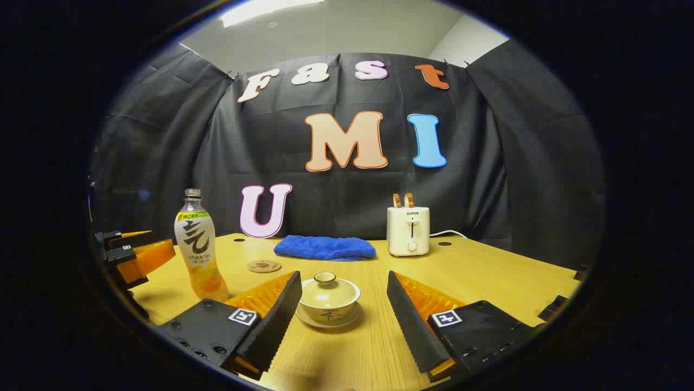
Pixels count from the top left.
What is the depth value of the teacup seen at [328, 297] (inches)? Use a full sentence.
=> From the lens, the teacup seen at [328, 297] is about 6.8 in away.
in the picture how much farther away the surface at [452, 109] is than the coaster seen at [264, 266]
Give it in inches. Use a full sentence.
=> The surface at [452, 109] sits deeper in the scene than the coaster seen at [264, 266], by 10.9 in.
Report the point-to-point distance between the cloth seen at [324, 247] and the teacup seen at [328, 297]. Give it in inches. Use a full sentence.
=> A straight line from the cloth seen at [324, 247] to the teacup seen at [328, 297] would be 15.3 in long.
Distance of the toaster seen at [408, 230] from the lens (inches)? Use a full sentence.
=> The camera sees the toaster seen at [408, 230] at a depth of 19.2 in.
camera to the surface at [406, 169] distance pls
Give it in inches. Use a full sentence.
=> From where the picture was taken, the surface at [406, 169] is about 29.5 in away.
